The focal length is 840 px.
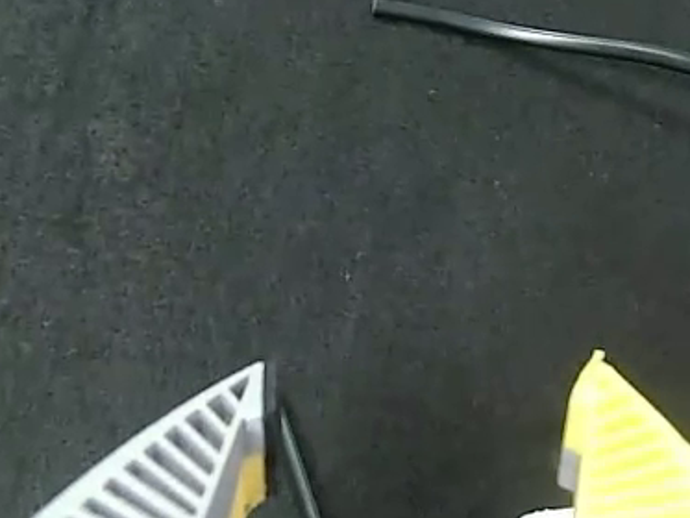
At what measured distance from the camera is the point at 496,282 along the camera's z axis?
0.709 feet

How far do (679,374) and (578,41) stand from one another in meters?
0.094

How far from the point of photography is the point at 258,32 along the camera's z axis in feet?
0.749

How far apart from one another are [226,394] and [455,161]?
0.126 meters

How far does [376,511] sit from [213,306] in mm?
61

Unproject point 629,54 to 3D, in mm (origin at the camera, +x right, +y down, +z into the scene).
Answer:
(79, -57, 238)

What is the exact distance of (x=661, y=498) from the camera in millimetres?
94

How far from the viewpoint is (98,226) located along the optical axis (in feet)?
0.665

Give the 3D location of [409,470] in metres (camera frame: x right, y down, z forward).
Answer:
(0.015, 0.049, 0.197)

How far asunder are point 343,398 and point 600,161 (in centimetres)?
9.8

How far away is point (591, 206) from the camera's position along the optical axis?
22.8cm

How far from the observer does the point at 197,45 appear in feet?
0.734

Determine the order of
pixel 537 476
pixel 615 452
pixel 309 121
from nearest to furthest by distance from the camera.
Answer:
1. pixel 615 452
2. pixel 537 476
3. pixel 309 121

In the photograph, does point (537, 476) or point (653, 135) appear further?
point (653, 135)

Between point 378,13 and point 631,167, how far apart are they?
0.082m

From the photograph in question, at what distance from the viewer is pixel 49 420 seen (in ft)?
0.612

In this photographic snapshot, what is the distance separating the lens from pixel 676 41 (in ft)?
0.823

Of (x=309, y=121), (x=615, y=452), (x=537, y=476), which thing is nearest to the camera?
(x=615, y=452)

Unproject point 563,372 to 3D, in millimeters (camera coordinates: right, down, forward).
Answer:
(54, 28, 212)

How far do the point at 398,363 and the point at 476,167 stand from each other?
58 mm

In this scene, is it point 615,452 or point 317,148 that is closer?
point 615,452

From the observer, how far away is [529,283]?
0.218 m

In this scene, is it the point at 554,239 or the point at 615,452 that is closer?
the point at 615,452
